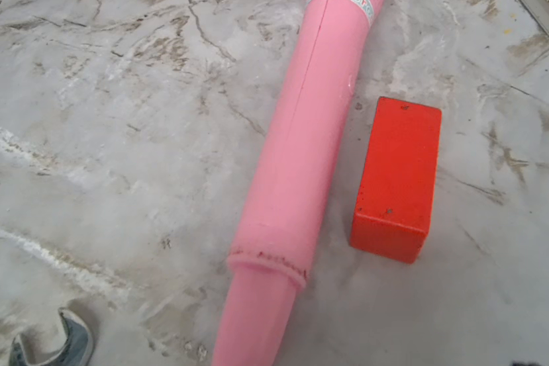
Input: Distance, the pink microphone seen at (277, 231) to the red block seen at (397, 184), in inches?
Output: 2.0in
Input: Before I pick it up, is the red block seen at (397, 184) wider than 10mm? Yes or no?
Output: yes
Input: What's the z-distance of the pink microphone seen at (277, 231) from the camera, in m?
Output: 0.163m
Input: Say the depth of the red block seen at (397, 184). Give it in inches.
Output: 6.9in
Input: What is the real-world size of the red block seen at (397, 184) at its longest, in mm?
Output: 62mm
